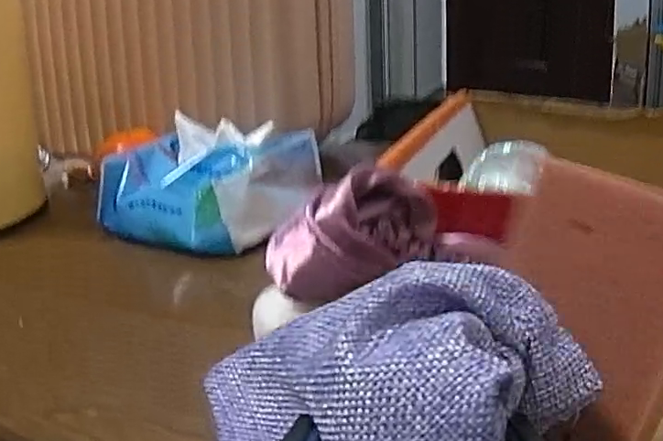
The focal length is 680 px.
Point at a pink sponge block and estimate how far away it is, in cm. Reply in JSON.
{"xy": [642, 273], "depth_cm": 18.5}
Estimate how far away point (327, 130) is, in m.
0.577
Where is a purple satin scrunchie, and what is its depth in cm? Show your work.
Pixel: (367, 223)
Edge pixels: (268, 269), (428, 196)
Span in the image = √((428 - 268)² + (269 - 196)²) = 176 px
Actual span ≈ 6.8 cm
Distance = focal length × actual span / span in the image = 680 × 6.8 / 176 = 26.3 cm
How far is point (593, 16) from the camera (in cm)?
441.9
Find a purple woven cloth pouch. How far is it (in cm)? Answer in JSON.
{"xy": [413, 371], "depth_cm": 12.5}
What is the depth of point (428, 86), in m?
4.688
